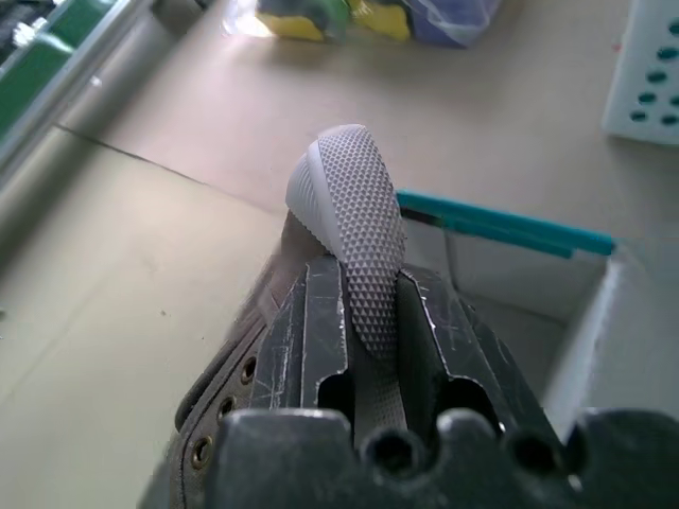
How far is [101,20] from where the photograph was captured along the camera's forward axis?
40.0 cm

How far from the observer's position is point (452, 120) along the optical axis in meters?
0.288

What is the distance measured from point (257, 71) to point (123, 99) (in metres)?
0.145

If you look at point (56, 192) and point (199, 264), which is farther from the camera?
point (56, 192)

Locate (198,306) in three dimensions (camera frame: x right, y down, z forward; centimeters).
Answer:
(-9.2, 3.6, 28.3)

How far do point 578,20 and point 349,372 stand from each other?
0.342 m

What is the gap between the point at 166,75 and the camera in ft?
1.351

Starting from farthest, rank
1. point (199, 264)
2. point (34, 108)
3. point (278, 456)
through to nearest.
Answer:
1. point (34, 108)
2. point (199, 264)
3. point (278, 456)

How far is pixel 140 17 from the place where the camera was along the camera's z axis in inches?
17.39

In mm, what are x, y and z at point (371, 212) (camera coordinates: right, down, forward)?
(8, -9, 95)

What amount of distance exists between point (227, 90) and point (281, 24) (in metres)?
0.077

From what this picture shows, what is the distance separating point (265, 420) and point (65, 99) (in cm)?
45.1

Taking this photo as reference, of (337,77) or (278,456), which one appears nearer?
(278,456)

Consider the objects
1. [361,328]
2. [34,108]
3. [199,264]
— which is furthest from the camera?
[34,108]

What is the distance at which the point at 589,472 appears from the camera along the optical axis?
50 mm

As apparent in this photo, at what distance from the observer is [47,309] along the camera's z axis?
32.5 cm

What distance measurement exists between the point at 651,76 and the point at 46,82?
1.482ft

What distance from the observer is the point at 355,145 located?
0.105 m

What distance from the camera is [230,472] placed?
0.166ft

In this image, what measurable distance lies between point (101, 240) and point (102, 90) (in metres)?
0.187

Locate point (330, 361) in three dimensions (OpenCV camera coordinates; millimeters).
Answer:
(-1, 16, 63)

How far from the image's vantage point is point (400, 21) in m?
0.329
